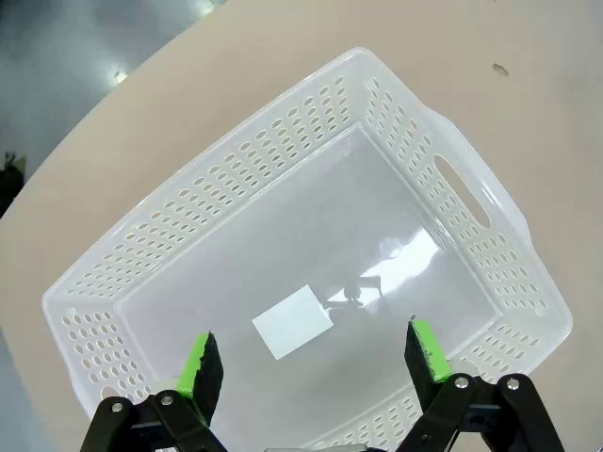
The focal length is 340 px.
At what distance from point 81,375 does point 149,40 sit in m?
1.683

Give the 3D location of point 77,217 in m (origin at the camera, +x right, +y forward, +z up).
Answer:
(-0.216, 0.281, 0.013)

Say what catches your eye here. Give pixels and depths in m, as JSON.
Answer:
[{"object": "white label", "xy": [291, 322], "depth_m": 0.243}, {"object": "basket", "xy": [282, 140], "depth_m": 0.221}]

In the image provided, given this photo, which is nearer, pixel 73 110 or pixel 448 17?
pixel 448 17

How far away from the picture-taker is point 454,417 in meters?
0.073

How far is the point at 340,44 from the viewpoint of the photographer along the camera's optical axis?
26.6 cm

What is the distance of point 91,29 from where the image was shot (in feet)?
4.801

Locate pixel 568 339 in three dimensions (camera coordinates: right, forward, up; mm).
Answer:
(220, 208, -89)

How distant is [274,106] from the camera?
18.7 cm

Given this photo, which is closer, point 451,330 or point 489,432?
point 489,432

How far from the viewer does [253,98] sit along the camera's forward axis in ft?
0.884

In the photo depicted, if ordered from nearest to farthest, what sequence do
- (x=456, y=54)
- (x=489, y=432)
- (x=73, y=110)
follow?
(x=489, y=432) → (x=456, y=54) → (x=73, y=110)

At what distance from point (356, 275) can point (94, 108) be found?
303 mm

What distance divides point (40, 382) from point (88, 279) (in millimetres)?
199

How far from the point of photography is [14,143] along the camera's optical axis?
1.427m

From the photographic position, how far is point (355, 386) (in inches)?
9.07

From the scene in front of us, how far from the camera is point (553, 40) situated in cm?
24.0

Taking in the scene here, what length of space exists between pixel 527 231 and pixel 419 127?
8.7cm
